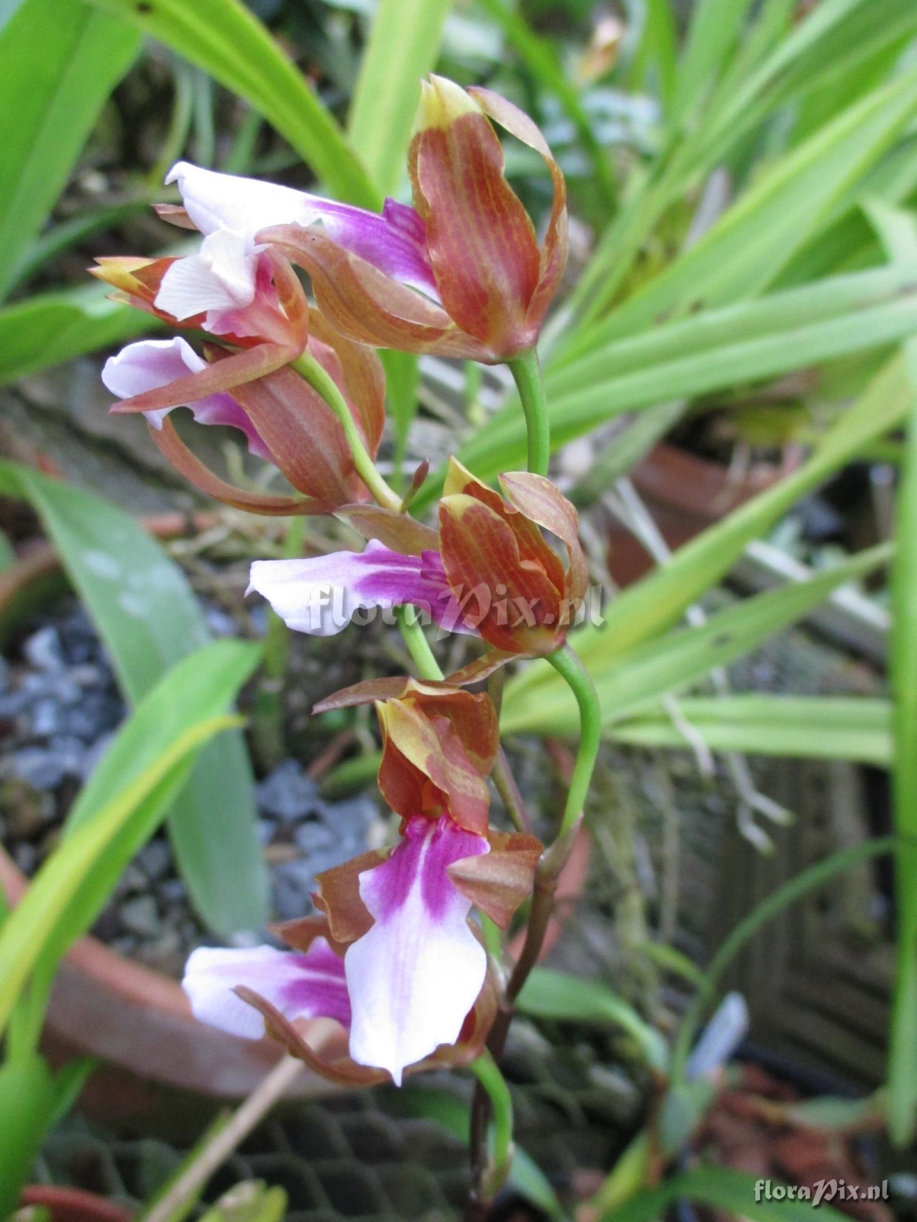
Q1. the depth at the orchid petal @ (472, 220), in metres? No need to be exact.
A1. about 0.10 metres

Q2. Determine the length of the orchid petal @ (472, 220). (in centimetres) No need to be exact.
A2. about 3 centimetres

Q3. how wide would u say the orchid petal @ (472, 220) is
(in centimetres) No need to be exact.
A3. about 1 centimetre

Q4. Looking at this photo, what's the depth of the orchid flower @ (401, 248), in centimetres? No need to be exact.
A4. about 10 centimetres

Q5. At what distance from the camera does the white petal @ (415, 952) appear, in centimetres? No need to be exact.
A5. about 10 centimetres

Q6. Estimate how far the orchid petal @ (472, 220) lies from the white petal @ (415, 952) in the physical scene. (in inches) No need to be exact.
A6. about 3 inches

